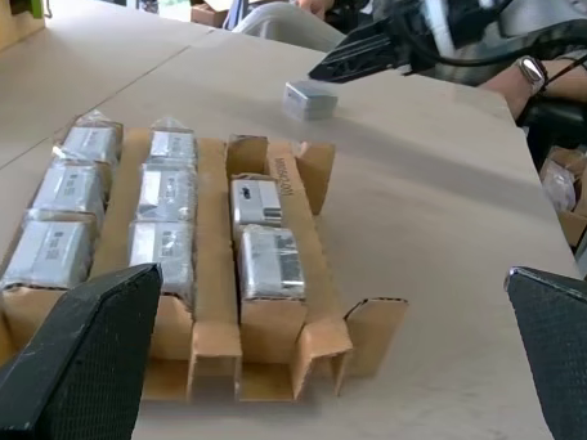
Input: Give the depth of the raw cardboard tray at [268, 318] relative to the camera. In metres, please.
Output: Approximately 0.202 metres
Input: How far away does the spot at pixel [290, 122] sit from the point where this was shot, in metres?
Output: Approximately 0.453 metres
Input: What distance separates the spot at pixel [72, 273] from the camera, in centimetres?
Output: Approximately 19.7 centimetres
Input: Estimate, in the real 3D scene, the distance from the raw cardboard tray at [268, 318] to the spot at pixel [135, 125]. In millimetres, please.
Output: Approximately 255 millimetres
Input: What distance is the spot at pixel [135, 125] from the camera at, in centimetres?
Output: Approximately 39.9 centimetres
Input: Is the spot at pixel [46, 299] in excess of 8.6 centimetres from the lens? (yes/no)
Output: Yes
